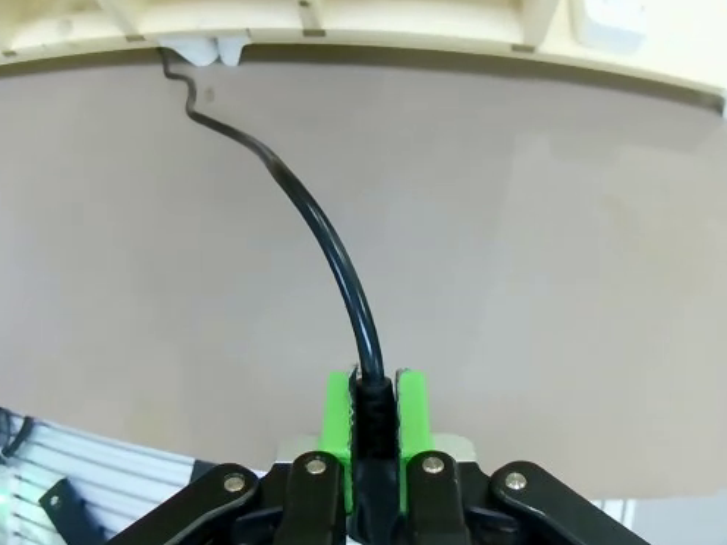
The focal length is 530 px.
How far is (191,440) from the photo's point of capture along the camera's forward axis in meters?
0.454

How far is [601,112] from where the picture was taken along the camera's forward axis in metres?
0.481

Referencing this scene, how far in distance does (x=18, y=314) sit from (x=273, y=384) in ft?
0.982

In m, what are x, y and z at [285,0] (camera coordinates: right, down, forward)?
(-0.074, -0.256, 0.451)

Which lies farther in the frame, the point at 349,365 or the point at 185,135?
the point at 185,135

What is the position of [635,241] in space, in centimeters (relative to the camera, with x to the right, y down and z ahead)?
(25.7, -2.9, 45.6)

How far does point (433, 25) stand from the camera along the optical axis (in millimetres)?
436

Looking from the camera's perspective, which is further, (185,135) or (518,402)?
(185,135)

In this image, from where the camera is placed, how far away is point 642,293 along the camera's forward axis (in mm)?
448

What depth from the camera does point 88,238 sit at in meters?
0.497

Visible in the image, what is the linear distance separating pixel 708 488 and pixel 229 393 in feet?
1.542

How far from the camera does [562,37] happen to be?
1.452 feet

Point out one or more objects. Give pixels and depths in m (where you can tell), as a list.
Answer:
- cable (310, 211)
- white clip (205, 49): 0.504 m

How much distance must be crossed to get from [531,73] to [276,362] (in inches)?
14.78

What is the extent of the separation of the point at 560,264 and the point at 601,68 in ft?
0.640

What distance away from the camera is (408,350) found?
45.5 centimetres

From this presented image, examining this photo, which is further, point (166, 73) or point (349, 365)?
point (166, 73)

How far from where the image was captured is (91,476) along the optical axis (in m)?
0.593
